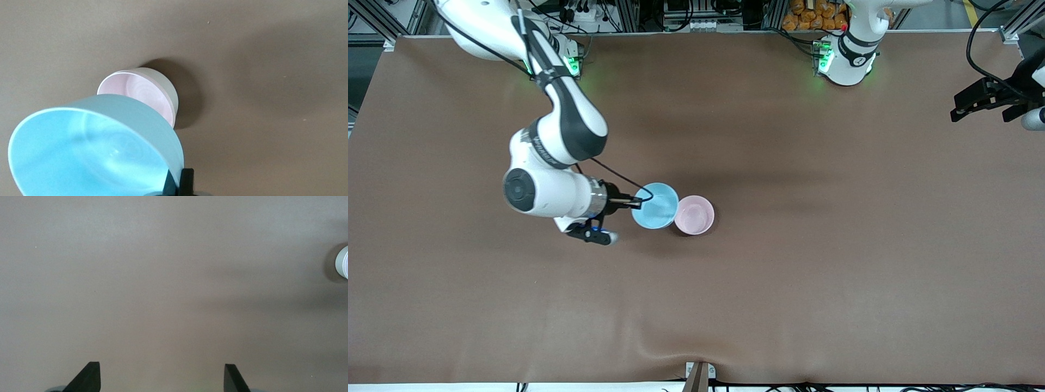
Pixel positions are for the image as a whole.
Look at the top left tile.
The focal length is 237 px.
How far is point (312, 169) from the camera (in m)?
0.347
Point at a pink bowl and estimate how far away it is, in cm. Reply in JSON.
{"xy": [143, 91], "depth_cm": 33.9}
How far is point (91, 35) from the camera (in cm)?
35.5
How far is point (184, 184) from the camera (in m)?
0.136
